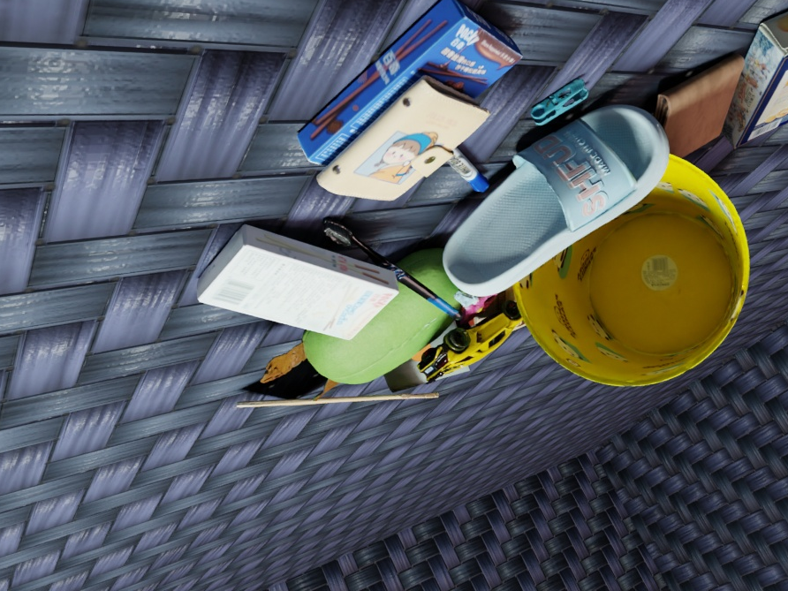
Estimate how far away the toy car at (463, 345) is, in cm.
89.5
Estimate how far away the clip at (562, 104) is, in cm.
72.2
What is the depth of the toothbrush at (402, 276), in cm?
77.2
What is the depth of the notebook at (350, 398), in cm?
100.9
